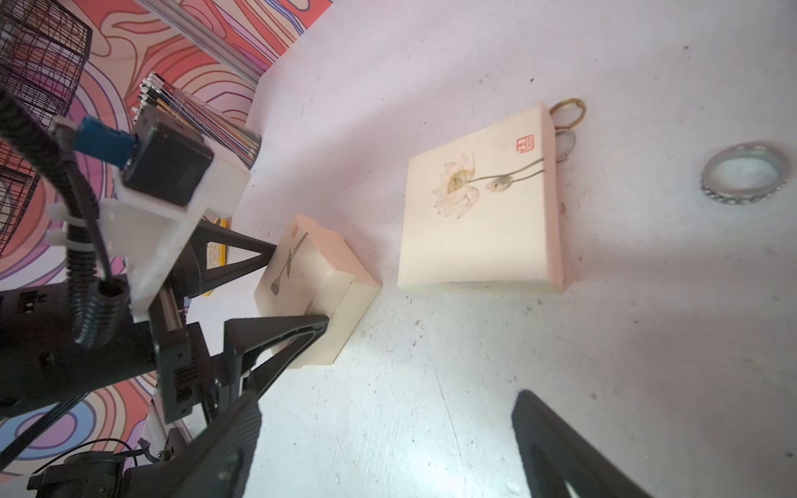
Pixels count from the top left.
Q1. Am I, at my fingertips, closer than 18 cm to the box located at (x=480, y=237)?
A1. Yep.

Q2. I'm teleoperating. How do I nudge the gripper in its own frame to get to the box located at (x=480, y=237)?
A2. Right 5.1 cm / up 2.4 cm / forward 7.8 cm.

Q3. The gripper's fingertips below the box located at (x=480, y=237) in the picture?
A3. Yep.

